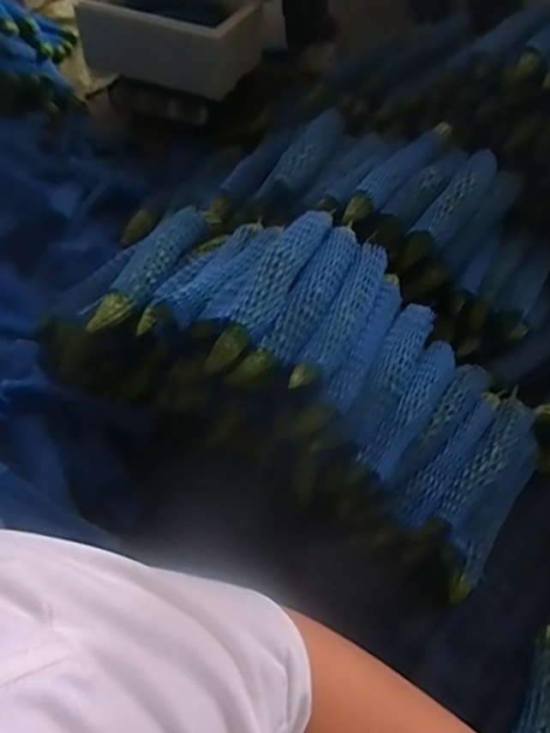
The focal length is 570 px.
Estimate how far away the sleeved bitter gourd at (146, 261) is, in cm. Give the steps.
Edges: (197, 209), (92, 331)
Real size ≈ 25.6 cm
Size in the image = sqrt((197 - 92)^2 + (331 - 209)^2) = 161 px
Depth = focal length * real size / size in the image = 570 * 25.6 / 161 = 90.6 cm
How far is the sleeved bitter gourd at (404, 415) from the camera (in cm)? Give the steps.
Edges: (450, 347), (371, 471)
Real size ≈ 19.5 cm
Size in the image = sqrt((450 - 371)^2 + (471 - 347)^2) = 147 px
Depth = focal length * real size / size in the image = 570 * 19.5 / 147 = 75.6 cm
